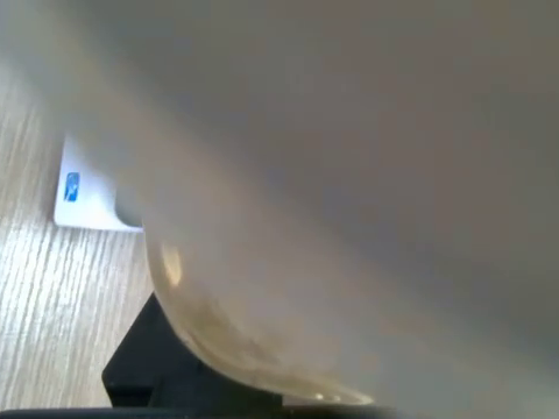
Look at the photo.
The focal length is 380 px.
camera range to the spot at pixel (52, 339) - 250 millimeters.
3D dist the spot at pixel (11, 248) to the spot at pixel (26, 217) - 20 millimeters.
lens-to-spot at pixel (40, 279) distance - 244 millimeters.
